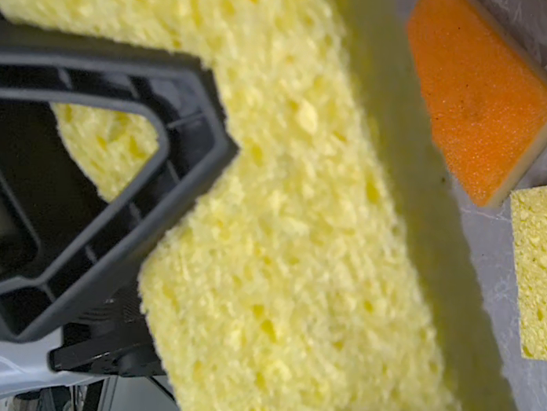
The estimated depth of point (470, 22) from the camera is 26.0 centimetres.
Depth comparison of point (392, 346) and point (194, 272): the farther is point (194, 272).
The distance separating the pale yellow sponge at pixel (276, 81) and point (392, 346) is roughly 4.1 centimetres.
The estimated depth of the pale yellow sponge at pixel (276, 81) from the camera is 8.1 centimetres.
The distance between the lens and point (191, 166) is 10.0 centimetres.
